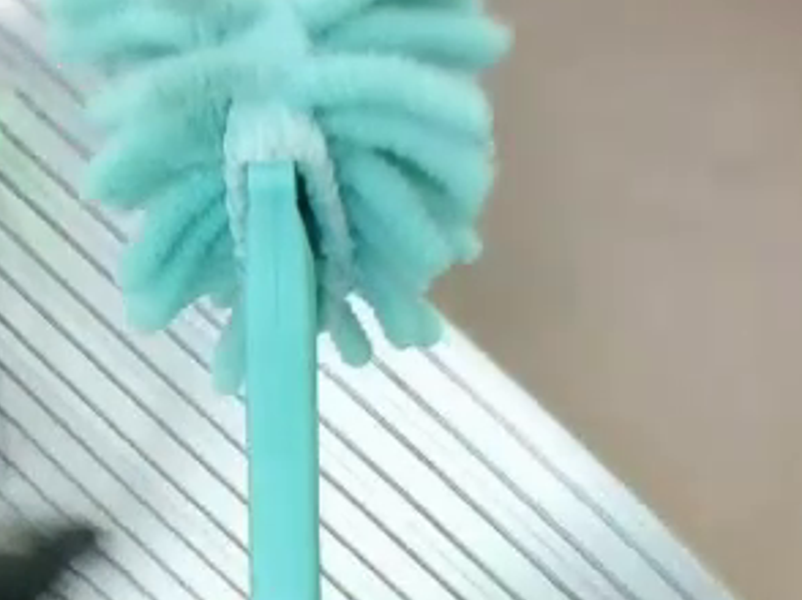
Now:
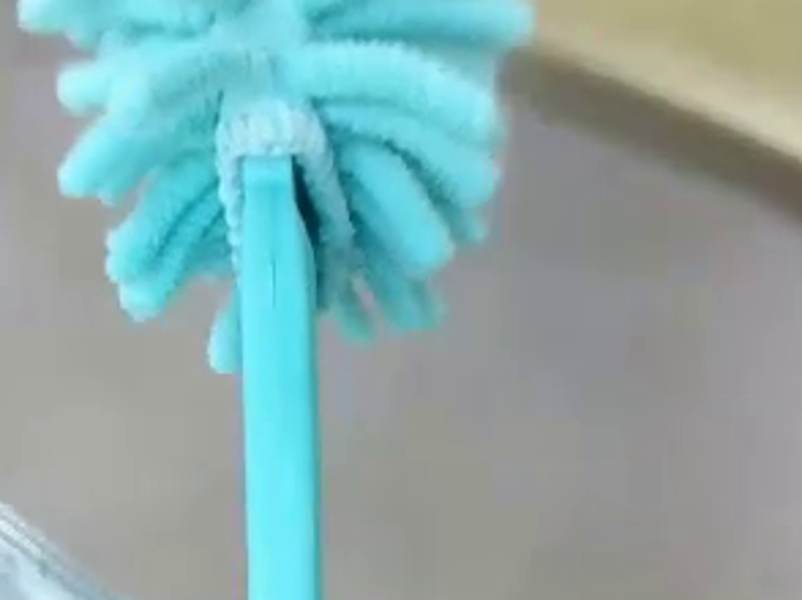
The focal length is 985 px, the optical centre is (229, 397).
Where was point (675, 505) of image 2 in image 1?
out of view
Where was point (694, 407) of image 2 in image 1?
out of view
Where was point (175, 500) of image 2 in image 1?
out of view
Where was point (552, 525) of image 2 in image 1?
out of view
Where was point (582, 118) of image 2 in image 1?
out of view
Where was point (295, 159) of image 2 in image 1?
moved
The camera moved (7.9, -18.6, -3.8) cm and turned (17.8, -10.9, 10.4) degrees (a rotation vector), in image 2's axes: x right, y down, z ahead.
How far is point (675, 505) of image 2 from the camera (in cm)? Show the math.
In image 1: out of view, so can't triangulate
Depth by eye ≈ 50.0 cm
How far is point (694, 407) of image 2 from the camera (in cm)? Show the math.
In image 1: out of view, so can't triangulate
Depth by eye ≈ 49.8 cm
